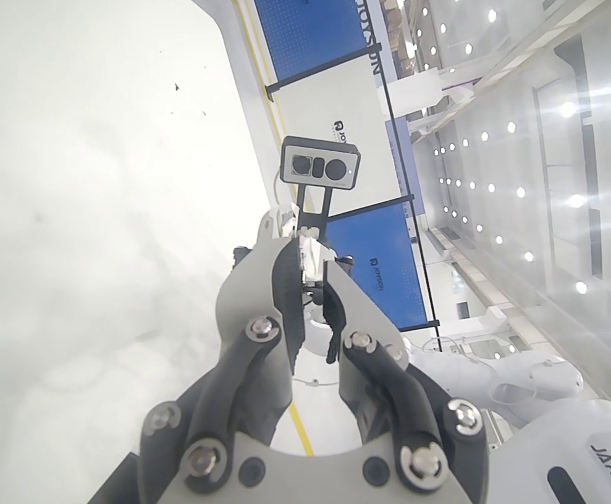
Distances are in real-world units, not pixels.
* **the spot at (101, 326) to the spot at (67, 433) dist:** 4 inches
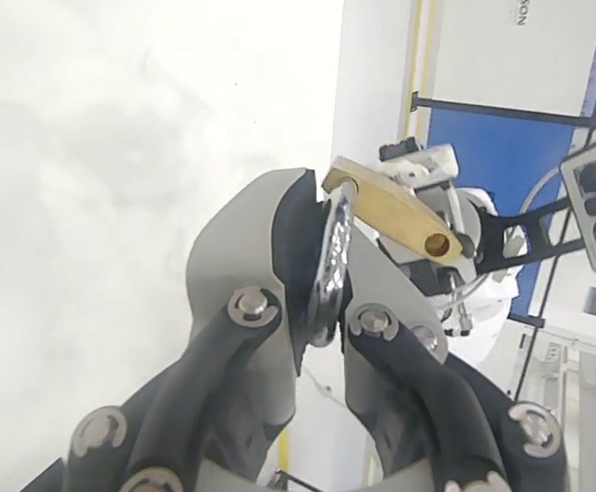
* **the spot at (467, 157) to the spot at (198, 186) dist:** 118 inches
